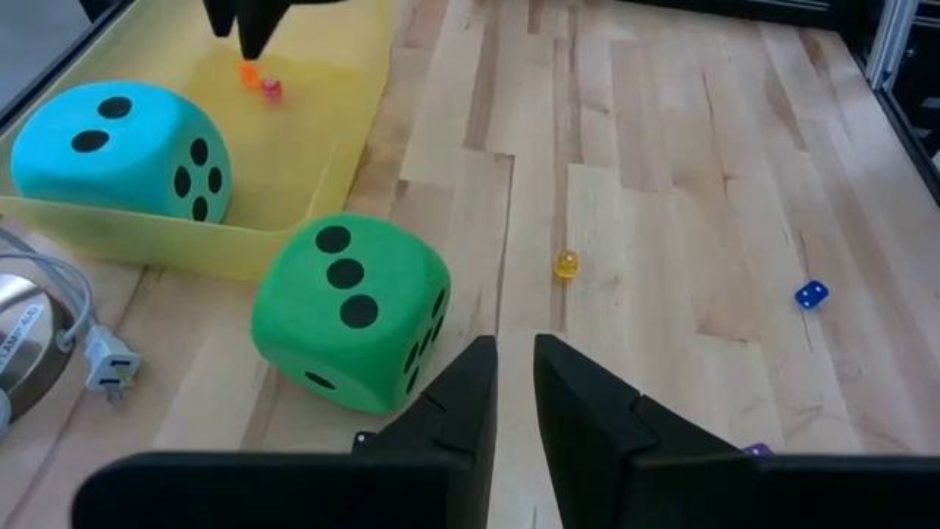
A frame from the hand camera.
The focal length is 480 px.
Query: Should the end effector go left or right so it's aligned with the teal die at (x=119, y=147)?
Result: Should be left.
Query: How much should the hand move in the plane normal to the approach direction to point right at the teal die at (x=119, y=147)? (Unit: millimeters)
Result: It's 198 mm to the left and 31 mm up in the gripper's frame.
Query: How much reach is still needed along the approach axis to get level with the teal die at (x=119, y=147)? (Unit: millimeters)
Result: That'd be 158 mm.
